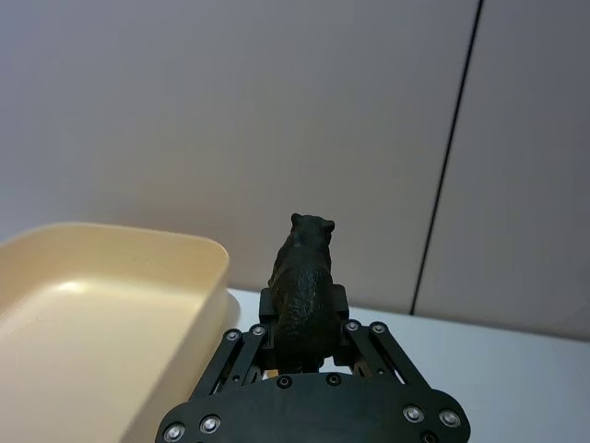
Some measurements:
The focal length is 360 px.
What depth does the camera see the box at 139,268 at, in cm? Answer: approx. 43.4 centimetres
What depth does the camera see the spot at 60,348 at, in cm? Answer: approx. 35.9 centimetres
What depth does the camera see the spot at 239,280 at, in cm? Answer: approx. 46.0 centimetres
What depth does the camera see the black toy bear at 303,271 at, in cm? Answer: approx. 15.5 centimetres
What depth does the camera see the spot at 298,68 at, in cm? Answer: approx. 33.1 centimetres
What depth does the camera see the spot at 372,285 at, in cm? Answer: approx. 42.8 centimetres
